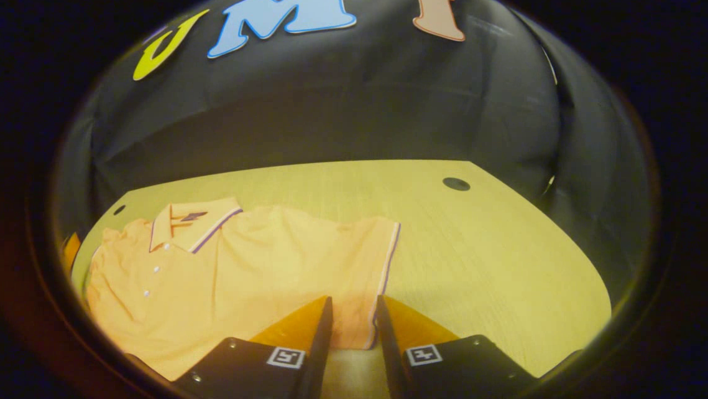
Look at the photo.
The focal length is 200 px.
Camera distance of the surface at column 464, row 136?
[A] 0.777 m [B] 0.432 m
[B] 0.432 m
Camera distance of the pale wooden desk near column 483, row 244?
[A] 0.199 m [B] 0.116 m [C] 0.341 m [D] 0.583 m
[A] 0.199 m
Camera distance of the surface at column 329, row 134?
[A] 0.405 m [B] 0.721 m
[A] 0.405 m
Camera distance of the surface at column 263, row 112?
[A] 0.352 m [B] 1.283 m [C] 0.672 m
[A] 0.352 m
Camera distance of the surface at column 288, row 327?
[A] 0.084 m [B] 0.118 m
[A] 0.084 m
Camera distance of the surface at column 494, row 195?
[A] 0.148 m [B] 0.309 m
[B] 0.309 m
